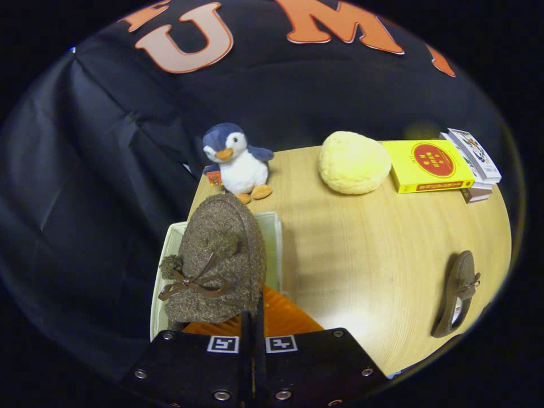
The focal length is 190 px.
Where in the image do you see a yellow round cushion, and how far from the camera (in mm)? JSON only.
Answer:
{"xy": [355, 162], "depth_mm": 335}

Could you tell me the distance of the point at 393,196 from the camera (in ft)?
1.217

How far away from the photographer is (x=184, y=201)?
0.801 meters

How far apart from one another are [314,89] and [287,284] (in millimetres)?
589

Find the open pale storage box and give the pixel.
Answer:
(276, 238)

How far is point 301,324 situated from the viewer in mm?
80

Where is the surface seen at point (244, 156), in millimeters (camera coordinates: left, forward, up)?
(60, 405, 125)

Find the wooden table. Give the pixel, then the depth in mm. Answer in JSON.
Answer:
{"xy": [373, 255], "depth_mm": 319}

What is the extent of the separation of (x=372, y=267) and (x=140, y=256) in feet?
2.579

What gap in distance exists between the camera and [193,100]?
52.6cm

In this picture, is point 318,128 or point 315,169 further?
point 318,128

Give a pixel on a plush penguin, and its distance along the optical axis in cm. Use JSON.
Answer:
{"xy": [237, 161], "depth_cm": 40.5}

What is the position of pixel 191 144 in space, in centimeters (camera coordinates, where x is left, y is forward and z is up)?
(34.8, 73.1, 30.9)

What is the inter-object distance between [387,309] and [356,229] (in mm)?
206

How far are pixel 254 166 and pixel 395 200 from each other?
34.5cm

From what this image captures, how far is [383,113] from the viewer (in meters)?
0.448

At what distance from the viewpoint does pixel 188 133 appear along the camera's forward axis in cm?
68.9

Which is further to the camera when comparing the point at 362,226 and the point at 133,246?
the point at 133,246

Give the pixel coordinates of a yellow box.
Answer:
(426, 166)

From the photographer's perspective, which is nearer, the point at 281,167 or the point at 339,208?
the point at 339,208

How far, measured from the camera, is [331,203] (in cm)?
41.1

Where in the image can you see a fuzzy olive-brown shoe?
(217, 258)

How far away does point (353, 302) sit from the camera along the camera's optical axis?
0.911ft
